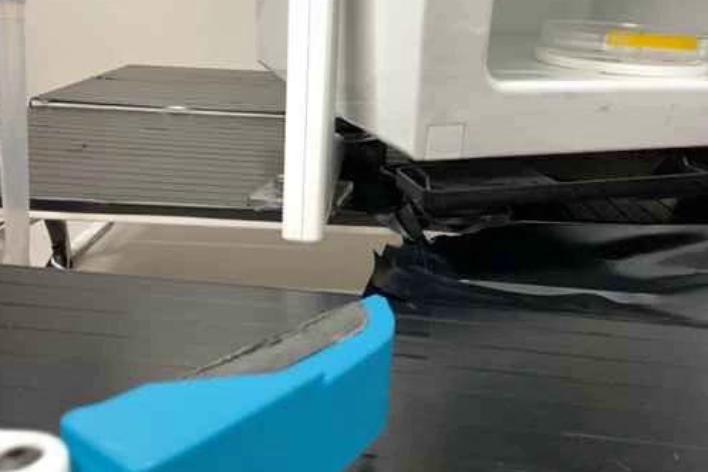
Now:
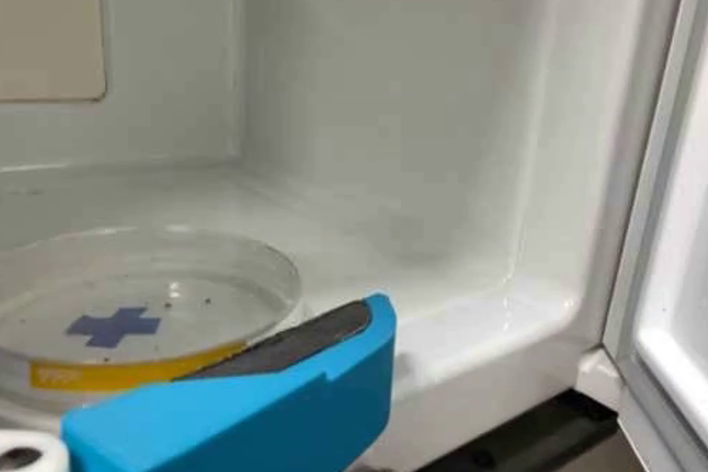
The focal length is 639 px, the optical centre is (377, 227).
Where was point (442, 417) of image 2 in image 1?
out of view
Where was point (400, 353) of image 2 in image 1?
out of view
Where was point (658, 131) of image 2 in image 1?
out of view
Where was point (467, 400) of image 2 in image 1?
out of view
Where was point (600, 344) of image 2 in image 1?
out of view
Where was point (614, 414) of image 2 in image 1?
out of view
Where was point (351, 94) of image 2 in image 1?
out of view
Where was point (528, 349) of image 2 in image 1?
out of view
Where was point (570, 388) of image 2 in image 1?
out of view
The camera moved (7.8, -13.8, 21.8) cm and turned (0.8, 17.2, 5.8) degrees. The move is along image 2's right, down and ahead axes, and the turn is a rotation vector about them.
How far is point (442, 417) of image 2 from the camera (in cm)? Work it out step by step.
Match in image 1: out of view, so can't triangulate
Estimated depth ~ 20.4 cm
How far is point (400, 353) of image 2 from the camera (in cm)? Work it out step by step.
Match in image 1: out of view, so can't triangulate
Estimated depth ~ 20.7 cm
